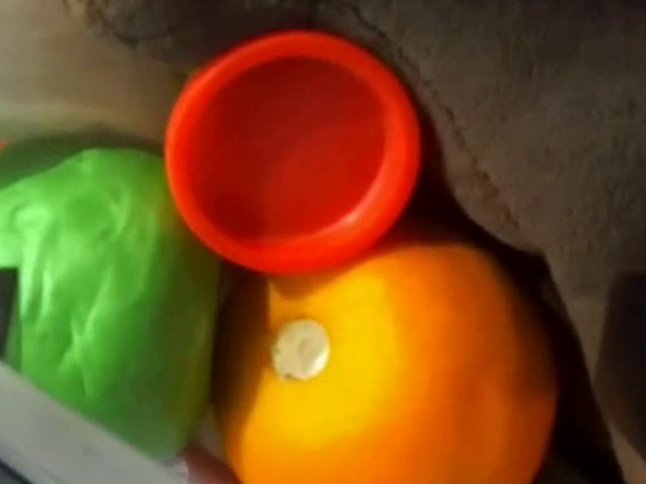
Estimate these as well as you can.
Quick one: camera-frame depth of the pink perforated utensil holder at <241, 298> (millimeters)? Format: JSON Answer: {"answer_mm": null}
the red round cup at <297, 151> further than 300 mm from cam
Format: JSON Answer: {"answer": false}
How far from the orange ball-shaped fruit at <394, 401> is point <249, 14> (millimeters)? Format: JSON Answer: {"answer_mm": 84}
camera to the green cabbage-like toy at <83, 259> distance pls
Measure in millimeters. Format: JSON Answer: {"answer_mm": 218}
